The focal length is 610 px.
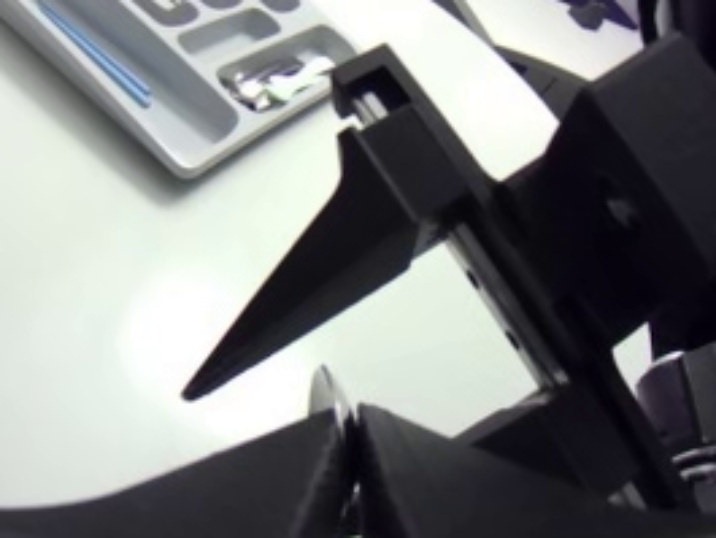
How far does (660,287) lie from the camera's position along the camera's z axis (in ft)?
0.383

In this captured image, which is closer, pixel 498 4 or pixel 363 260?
pixel 363 260

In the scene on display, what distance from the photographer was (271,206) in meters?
0.484

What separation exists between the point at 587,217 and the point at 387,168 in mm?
49

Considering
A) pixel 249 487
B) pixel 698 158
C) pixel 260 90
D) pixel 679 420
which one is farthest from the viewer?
pixel 260 90

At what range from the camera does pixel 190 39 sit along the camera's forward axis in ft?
1.671

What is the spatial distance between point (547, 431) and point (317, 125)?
472mm

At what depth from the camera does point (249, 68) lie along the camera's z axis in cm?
54.2

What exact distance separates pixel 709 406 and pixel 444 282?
254mm

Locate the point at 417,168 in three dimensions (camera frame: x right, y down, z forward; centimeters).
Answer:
(1.5, -2.5, 14.9)

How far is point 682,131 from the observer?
95mm

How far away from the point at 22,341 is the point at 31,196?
0.117 meters

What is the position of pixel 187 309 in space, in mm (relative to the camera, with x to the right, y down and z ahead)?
(-114, 27, 399)

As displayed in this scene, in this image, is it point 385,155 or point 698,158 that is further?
point 385,155

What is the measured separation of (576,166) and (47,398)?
0.320 m

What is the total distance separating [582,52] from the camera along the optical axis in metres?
1.032

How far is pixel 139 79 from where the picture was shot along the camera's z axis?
1.632 feet

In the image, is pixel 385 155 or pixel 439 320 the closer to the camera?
pixel 385 155

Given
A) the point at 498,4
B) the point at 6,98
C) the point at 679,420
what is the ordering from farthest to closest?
the point at 498,4 → the point at 6,98 → the point at 679,420

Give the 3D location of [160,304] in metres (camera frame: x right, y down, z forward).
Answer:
(-0.131, 0.024, 0.392)

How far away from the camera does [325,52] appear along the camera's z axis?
0.630 metres

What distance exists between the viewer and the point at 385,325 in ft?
1.523

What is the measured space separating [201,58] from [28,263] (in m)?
0.271
